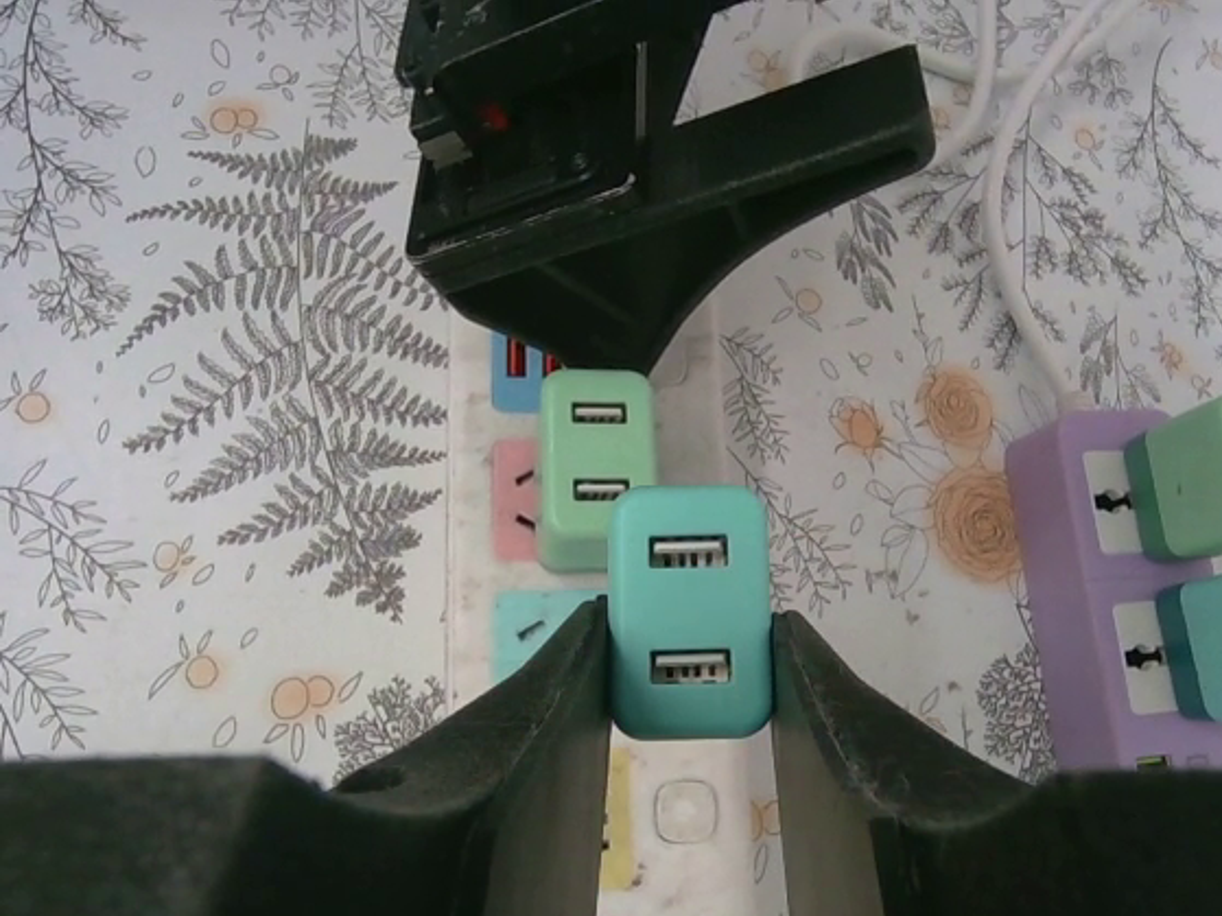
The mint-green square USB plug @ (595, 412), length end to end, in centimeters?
4.6 cm
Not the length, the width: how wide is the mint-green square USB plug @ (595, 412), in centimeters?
2.6 cm
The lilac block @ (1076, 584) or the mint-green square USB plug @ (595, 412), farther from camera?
the lilac block
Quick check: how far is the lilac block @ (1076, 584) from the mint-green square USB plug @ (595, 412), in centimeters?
16.6 cm
